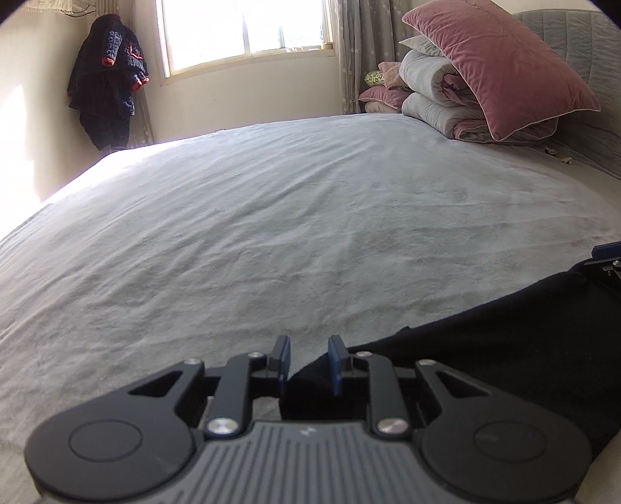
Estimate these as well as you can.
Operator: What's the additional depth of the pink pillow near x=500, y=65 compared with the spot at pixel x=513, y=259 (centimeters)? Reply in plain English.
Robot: Roughly 24.2 cm.
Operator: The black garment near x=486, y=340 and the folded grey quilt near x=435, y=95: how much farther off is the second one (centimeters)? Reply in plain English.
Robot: By about 57.8 cm.
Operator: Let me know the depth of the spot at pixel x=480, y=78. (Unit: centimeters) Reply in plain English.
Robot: It's roughly 55.8 cm from the lens.
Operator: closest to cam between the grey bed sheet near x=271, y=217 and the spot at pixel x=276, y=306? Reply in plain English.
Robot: The spot at pixel x=276, y=306 sits closer.
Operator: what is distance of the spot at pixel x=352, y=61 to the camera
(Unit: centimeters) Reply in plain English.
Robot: Close to 173.5 cm.
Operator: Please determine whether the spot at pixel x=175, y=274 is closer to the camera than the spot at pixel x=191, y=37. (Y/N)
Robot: Y
